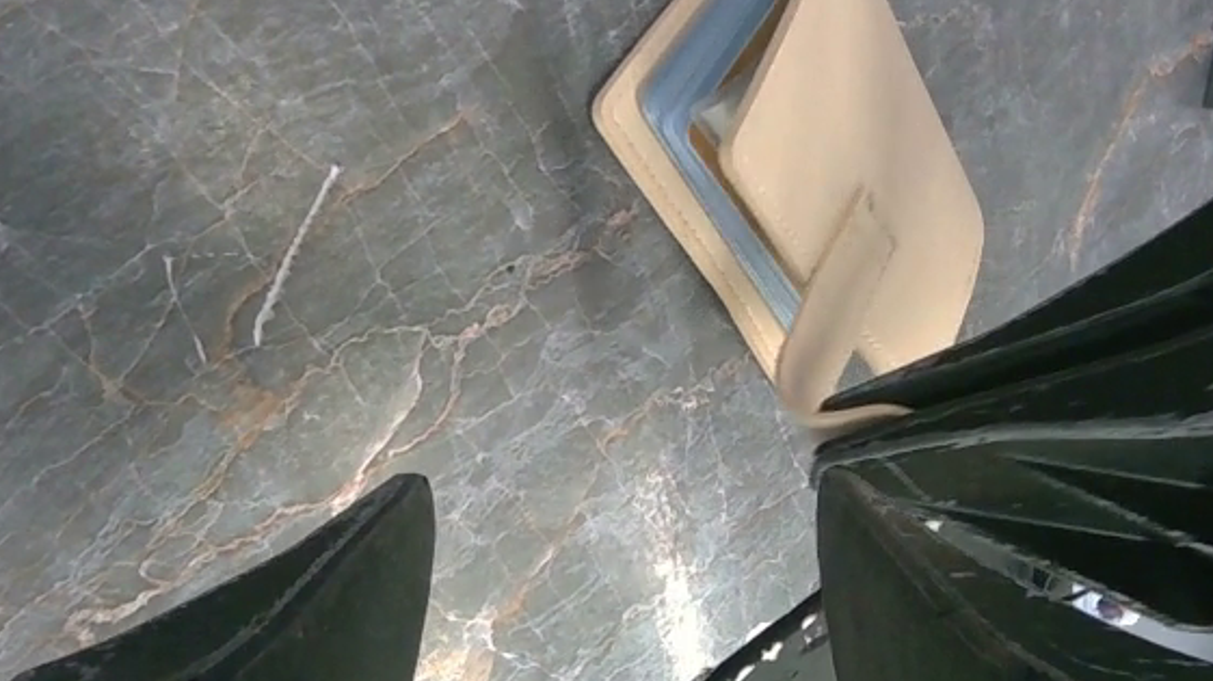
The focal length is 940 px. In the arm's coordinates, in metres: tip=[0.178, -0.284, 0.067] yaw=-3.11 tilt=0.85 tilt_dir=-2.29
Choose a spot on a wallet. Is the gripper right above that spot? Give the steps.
Wallet: at (768, 122)
Going straight down, the gripper lands at: (445, 402)
Error right in the image ≈ 0.058 m
Error up in the image ≈ 0.056 m
Image right, in the arm's axes = (cos(yaw), sin(yaw)) = (cos(-3.11), sin(-3.11)) = (-1.000, -0.032)
Image up, in the arm's axes = (-sin(yaw), cos(yaw)) = (0.032, -1.000)
Move = error right * image right + error up * image up = 0.058 * (-1.000, -0.032) + 0.056 * (0.032, -1.000) = (-0.056, -0.058) m
Goal = tip + move = (0.178, -0.284) + (-0.056, -0.058) = (0.122, -0.342) m
Distance to move = sqrt((-0.056)^2 + (-0.058)^2) = 0.081 m
Lined up (within 0.02 m)? 0.081 >= 0.02, so no
